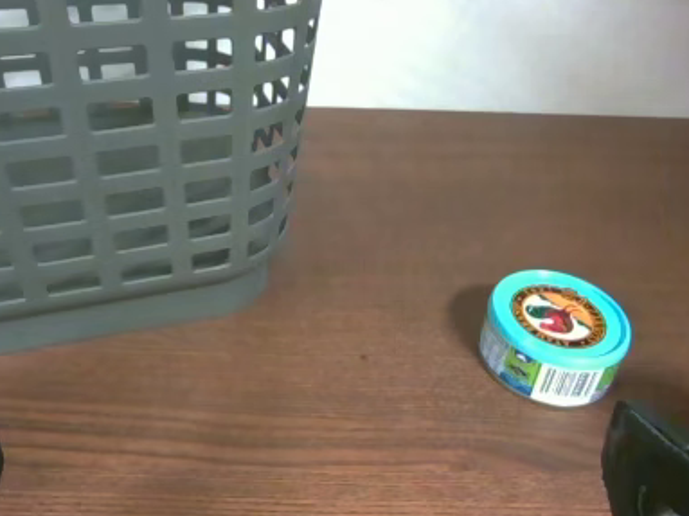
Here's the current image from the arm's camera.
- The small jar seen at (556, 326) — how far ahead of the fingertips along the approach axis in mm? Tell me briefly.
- 186 millimeters forward.
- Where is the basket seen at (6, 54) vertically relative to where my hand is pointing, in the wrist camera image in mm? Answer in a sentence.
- It's 37 millimeters up.
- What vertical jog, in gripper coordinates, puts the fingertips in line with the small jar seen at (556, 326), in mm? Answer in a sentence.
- Move 110 millimeters down.
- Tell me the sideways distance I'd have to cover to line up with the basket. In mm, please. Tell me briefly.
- Approximately 110 millimeters to the left.
